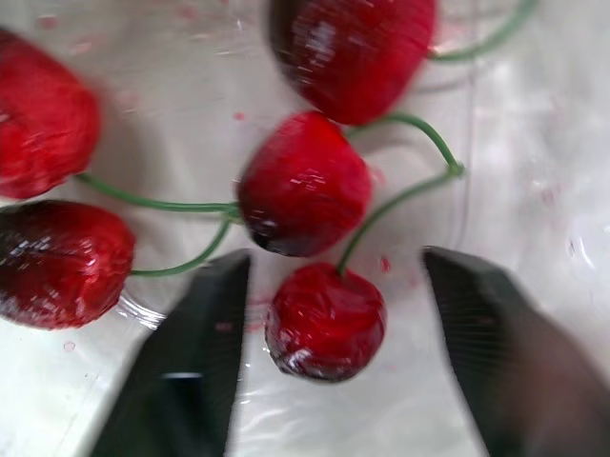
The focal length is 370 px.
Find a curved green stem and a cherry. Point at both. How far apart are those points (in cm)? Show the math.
Curved green stem: pixel (490, 40), depth ≈ 9.4 cm
Cherry: pixel (325, 327), depth ≈ 9.5 cm
Difference across the image ≈ 8.4 cm
Depth difference = 9.5 − 9.4 = 0.1 cm
Total distance = √(difference across the image² + depth difference²) = √(8.4² + 0.1²) = 8.4 cm
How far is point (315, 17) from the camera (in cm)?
6.6
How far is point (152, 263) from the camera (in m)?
0.112
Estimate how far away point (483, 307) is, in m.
0.073
